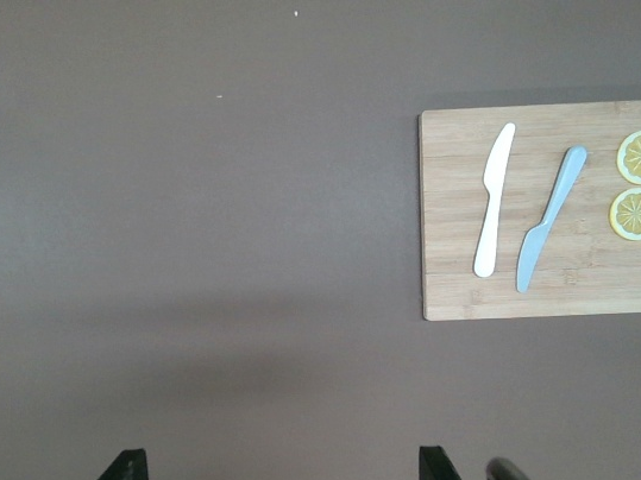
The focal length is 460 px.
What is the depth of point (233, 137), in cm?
53.0
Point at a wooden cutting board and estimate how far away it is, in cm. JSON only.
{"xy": [453, 273], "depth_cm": 52.6}
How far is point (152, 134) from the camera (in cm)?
53.2
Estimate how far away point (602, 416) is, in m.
0.56
